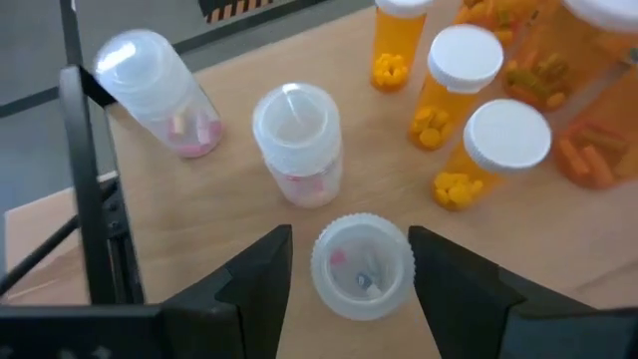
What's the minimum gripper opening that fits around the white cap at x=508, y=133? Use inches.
1.1 in
